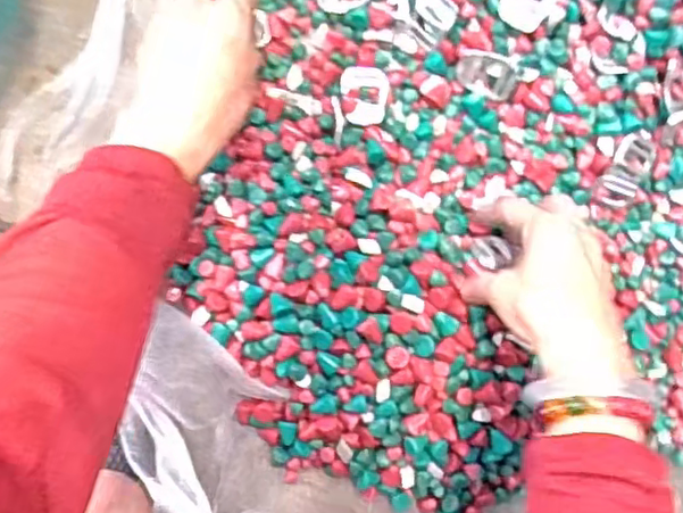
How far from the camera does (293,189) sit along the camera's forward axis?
484mm

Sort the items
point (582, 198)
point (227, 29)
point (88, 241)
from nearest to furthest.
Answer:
point (88, 241)
point (227, 29)
point (582, 198)

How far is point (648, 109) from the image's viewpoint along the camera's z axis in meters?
0.47

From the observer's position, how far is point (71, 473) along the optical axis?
0.27m

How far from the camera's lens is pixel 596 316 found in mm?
362

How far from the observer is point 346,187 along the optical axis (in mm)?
482

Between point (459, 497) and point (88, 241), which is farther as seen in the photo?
point (459, 497)

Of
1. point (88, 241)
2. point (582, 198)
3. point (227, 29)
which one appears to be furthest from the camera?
point (582, 198)

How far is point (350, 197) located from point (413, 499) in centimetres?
21.5

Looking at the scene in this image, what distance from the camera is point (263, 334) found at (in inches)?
18.49

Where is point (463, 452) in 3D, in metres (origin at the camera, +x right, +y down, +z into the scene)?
(0.081, 0.131, 0.468)

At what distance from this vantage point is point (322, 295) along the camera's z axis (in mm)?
459

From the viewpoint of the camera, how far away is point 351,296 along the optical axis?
45.5cm

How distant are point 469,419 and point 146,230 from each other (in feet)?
0.83

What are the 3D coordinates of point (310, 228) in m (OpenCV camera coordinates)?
(-0.021, -0.019, 0.478)

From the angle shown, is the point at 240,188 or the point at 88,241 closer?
the point at 88,241

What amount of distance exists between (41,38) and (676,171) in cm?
44.7

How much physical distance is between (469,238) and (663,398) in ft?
0.61

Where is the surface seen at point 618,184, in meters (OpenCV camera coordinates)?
(0.185, -0.048, 0.470)

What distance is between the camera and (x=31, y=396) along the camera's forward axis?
0.816 ft

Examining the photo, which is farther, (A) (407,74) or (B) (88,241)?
(A) (407,74)

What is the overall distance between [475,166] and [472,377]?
0.15 m

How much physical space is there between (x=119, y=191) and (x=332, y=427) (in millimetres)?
223
